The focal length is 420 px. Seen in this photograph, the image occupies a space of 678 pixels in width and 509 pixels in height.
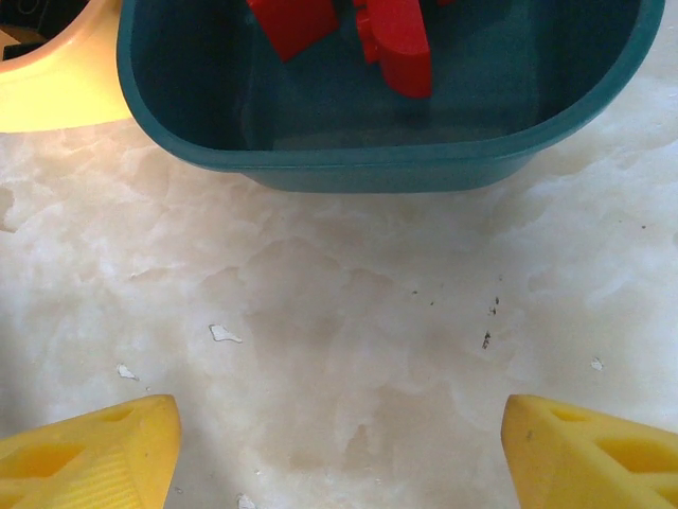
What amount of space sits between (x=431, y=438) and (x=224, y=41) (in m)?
0.195

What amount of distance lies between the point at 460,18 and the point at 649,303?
0.141 metres

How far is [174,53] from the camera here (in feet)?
0.520

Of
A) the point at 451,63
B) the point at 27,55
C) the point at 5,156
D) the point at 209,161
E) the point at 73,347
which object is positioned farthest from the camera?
the point at 5,156

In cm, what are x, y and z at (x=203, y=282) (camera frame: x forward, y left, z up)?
(19.4, 6.3, -1.1)

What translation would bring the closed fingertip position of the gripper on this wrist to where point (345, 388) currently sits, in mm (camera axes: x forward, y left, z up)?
(79, -2, -18)

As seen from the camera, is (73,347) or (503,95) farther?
(73,347)

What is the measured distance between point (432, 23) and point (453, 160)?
0.109 metres

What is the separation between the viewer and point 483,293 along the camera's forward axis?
0.166 meters

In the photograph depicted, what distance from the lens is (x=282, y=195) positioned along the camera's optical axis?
19.2 cm

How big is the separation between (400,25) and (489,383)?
14.0cm

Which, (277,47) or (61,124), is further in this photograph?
(61,124)

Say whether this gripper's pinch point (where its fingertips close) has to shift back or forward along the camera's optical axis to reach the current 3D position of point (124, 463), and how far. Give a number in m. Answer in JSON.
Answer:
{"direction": "back", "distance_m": 0.022}

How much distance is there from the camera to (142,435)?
0.252 feet

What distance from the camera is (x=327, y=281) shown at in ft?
0.594

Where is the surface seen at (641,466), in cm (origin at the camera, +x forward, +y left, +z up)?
(7.1, -5.2, -3.5)

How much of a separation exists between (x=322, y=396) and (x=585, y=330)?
0.106 m

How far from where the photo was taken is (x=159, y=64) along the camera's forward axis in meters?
0.150

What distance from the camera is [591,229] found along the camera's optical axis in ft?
0.529

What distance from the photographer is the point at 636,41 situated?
104 mm

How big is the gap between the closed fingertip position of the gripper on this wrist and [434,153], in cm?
7.1

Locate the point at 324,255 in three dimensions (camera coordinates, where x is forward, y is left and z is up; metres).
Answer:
(0.183, 0.006, 0.002)

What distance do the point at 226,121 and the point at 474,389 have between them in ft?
0.514

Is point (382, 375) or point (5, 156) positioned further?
point (5, 156)

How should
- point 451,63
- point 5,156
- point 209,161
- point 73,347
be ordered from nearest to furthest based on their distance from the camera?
point 209,161 < point 451,63 < point 73,347 < point 5,156

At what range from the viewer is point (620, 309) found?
155 millimetres

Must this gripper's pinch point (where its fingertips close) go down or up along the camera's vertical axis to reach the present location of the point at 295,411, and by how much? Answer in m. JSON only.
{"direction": "down", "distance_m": 0.029}
